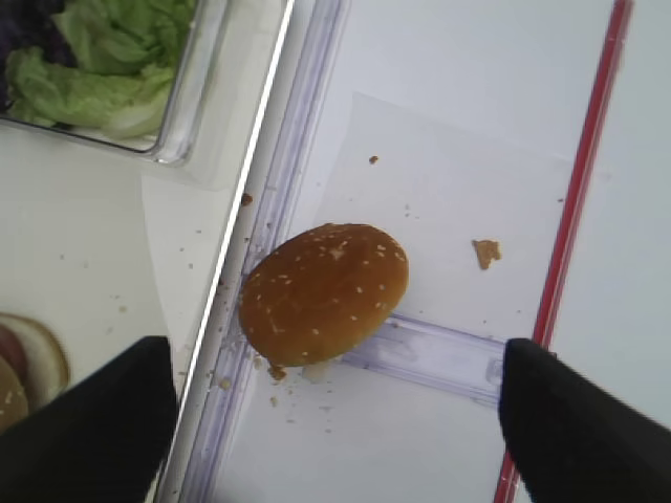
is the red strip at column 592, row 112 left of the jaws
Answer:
no
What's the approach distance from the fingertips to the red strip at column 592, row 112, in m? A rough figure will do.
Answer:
Approximately 0.21 m.
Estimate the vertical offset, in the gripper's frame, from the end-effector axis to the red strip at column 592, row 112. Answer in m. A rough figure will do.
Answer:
Up 0.03 m.
